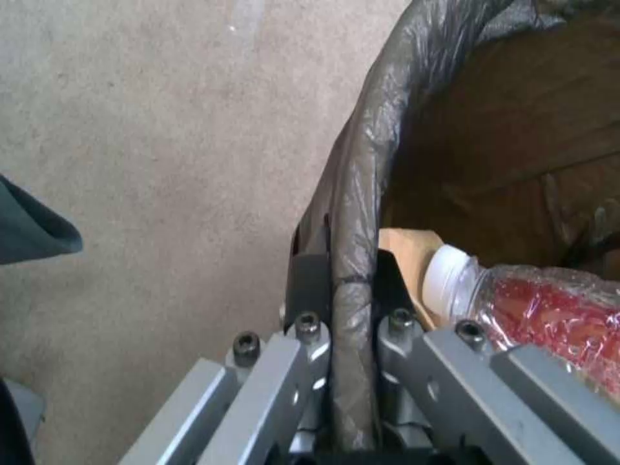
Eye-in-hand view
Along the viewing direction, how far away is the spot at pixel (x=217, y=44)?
about 0.511 m
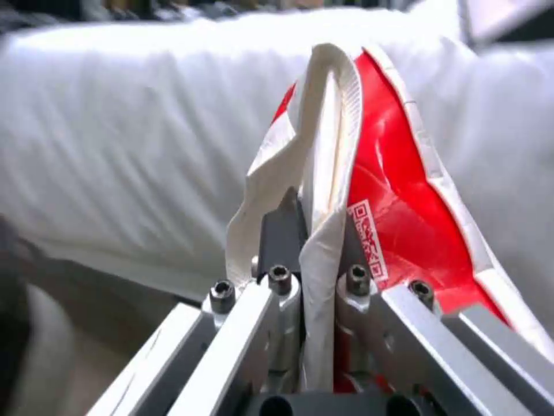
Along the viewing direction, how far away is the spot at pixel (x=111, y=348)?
about 0.723 m
